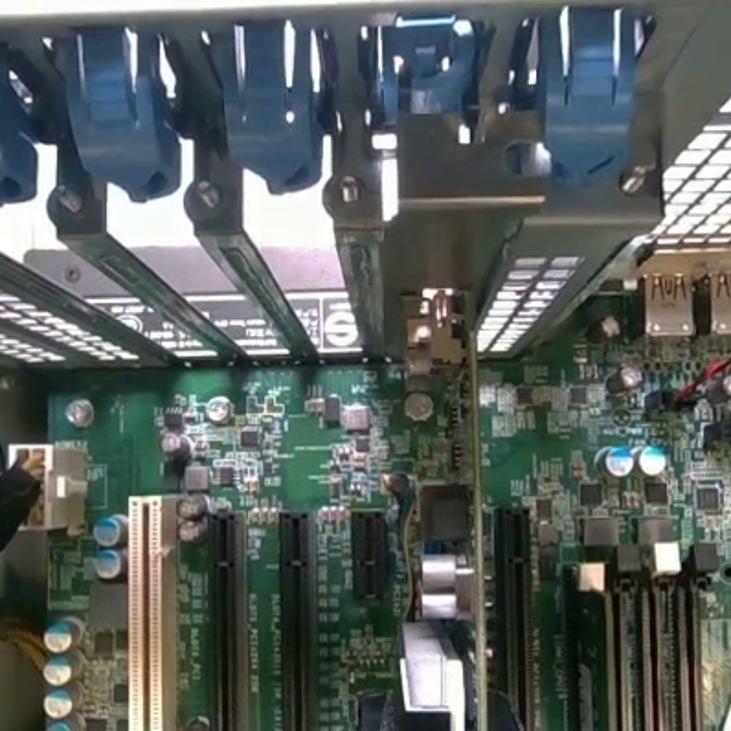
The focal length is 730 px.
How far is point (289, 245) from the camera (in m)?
0.203
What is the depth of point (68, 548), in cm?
21.2
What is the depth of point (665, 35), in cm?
9.2
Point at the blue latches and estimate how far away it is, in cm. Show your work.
Location: (269, 105)
Opposite edges: (227, 112), (314, 102)
Size in the image = sqrt((314 - 227)^2 + (112 - 102)^2) = 88 px
Actual size: about 1.1 cm
Distance from the camera = focal length * actual size / size in the image = 730 * 1.1 / 88 = 9.1 cm
